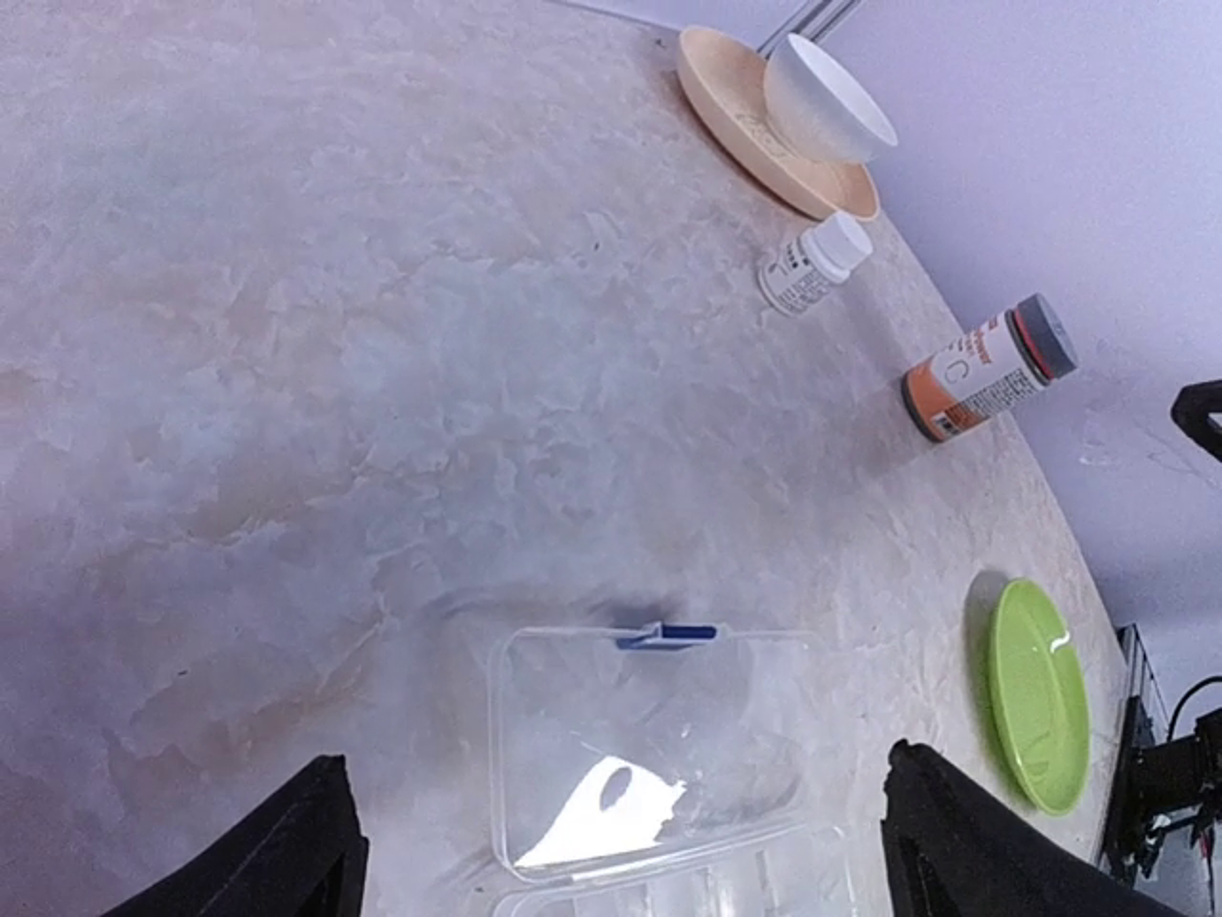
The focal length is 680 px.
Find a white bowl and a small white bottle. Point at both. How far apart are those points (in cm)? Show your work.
White bowl: pixel (821, 109), depth ~ 41.9 cm
Small white bottle: pixel (816, 262), depth ~ 32.4 cm
Gap in the image plane ~ 15.4 cm
Depth gap = 41.9 - 32.4 = 9.5 cm
Distance = sqrt(gap in the image plane**2 + depth gap**2) = sqrt(15.4**2 + 9.5**2) = 18.1 cm
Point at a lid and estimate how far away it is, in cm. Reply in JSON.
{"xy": [655, 746], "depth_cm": 19.5}
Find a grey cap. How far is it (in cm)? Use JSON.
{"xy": [1054, 348], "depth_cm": 32.5}
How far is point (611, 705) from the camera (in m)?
0.193
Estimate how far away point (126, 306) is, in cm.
15.5
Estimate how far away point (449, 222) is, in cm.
24.1
